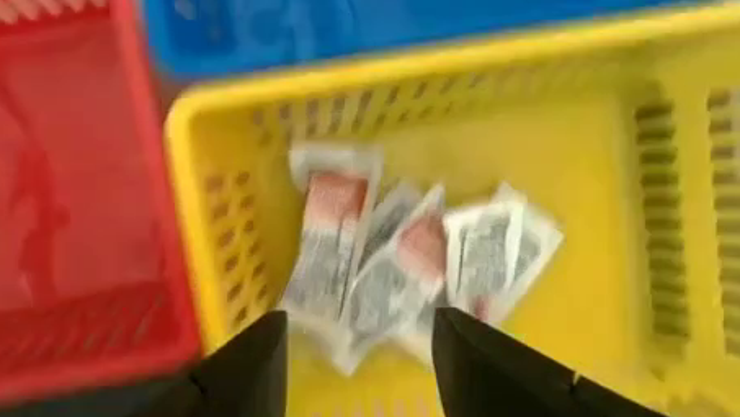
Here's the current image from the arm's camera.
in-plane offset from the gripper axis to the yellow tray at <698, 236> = Right by 10.5 cm / up by 0.2 cm.
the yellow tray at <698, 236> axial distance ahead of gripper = 5.0 cm.
